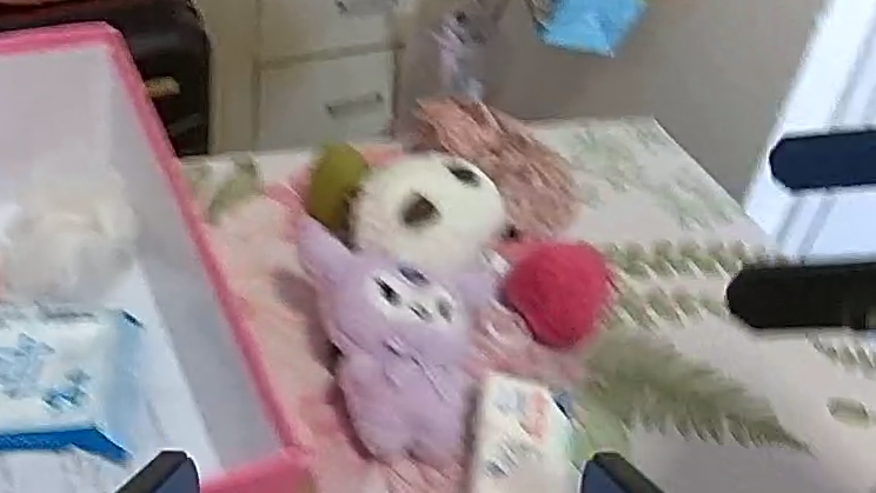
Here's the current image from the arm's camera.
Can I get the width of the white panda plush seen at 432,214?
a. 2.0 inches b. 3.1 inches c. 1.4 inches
b.
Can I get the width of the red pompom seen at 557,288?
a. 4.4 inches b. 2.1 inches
b.
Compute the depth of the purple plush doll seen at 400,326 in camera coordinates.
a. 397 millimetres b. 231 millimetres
a.
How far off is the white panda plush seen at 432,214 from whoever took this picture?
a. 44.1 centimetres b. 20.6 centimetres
a.
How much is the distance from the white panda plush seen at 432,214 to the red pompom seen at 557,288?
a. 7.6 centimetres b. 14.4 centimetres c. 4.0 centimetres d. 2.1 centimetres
a.
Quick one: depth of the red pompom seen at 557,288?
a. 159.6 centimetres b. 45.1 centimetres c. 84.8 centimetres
b.
